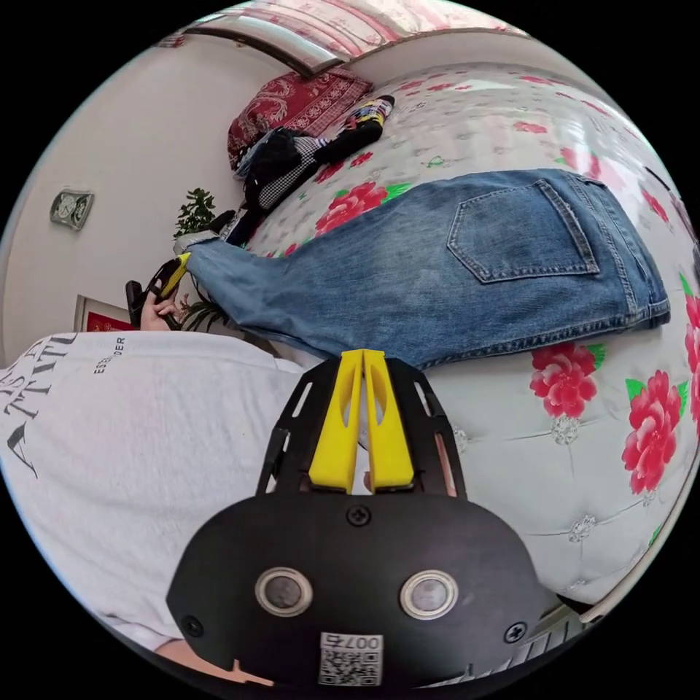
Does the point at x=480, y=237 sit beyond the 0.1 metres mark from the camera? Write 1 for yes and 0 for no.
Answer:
1
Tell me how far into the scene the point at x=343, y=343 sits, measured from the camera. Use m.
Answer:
0.298 metres
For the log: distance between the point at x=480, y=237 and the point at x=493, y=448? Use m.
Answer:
0.257 metres
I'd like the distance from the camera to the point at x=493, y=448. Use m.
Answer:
0.185 metres
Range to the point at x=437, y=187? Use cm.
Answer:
25.4 centimetres
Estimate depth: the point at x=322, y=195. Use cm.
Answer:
54.8 centimetres
